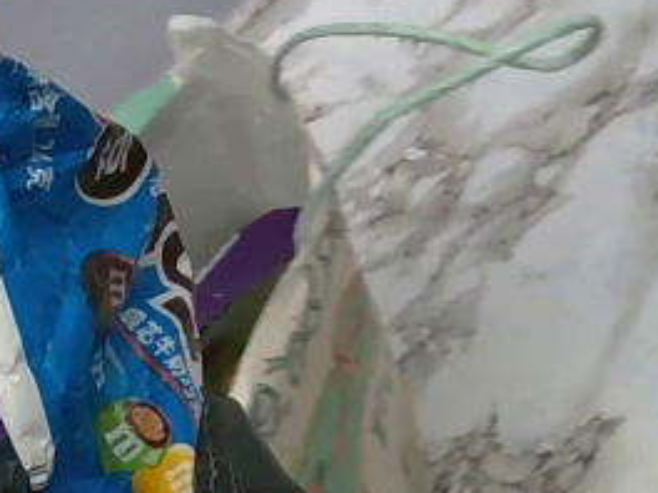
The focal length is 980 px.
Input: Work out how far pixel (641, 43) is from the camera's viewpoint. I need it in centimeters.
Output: ~56.4 centimeters
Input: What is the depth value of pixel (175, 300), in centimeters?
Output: ~12.3 centimeters
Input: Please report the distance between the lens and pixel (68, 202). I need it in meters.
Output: ~0.113 meters
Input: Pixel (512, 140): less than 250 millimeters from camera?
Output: No
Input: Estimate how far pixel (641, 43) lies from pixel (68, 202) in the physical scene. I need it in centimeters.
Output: ~50.2 centimeters
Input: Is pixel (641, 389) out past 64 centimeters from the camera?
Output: No
